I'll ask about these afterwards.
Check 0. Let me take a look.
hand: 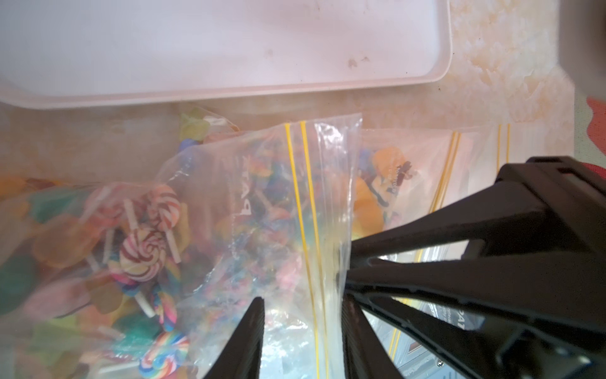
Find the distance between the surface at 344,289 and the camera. 97 mm
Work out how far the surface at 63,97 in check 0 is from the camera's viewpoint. 129 mm
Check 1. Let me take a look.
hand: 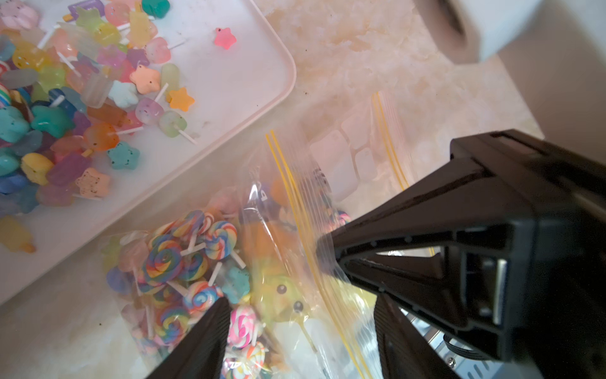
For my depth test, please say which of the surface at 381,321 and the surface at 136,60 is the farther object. the surface at 136,60
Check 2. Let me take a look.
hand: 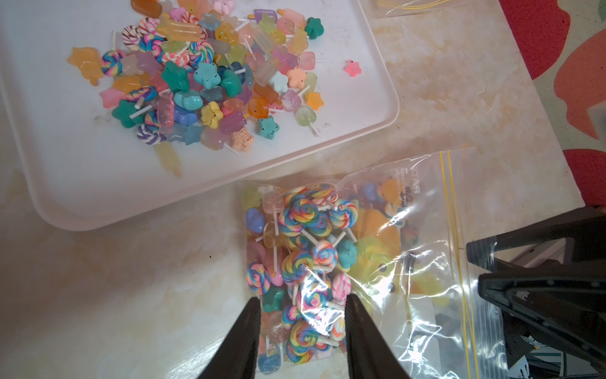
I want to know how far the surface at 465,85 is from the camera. 344 mm
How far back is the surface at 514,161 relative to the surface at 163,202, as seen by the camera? 152 mm
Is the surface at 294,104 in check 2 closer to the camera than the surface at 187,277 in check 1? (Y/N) N
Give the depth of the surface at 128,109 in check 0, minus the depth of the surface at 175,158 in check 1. -59 mm
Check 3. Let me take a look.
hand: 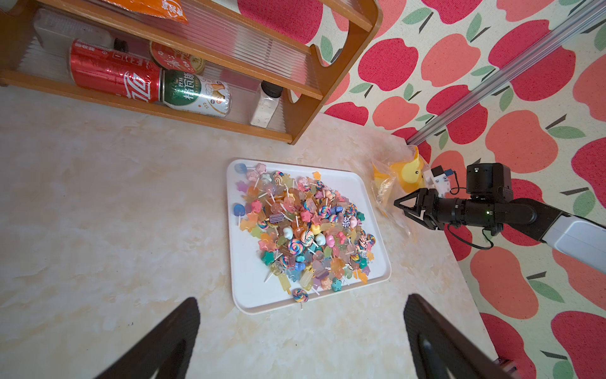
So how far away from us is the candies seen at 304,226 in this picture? 407 mm
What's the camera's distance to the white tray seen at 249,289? 351 mm
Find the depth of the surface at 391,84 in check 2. 283 mm
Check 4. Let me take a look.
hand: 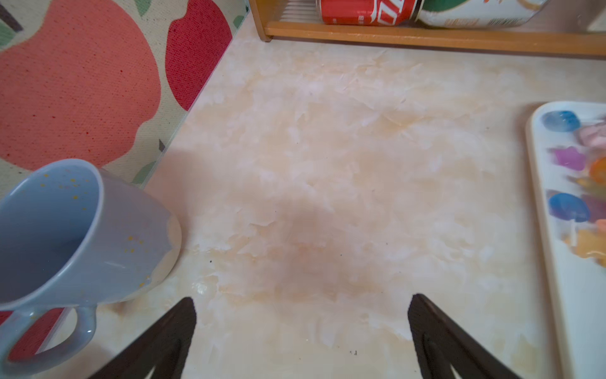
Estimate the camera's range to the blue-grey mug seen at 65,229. 178 mm
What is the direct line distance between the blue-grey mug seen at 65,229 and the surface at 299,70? 292 mm
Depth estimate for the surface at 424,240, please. 183 mm
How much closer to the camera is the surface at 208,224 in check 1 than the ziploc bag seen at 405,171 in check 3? 434 mm
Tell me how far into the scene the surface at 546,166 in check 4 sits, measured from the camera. 192 mm
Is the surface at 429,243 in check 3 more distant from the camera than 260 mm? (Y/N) Y
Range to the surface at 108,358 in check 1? 179 mm
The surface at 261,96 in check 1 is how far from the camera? 220 mm
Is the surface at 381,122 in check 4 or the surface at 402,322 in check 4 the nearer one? the surface at 402,322 in check 4
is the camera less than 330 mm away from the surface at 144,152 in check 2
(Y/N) Y
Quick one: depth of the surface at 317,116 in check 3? 653 mm
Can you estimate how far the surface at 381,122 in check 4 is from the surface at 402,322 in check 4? 183 mm
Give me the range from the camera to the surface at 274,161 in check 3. 498 mm
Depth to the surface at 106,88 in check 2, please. 199 mm
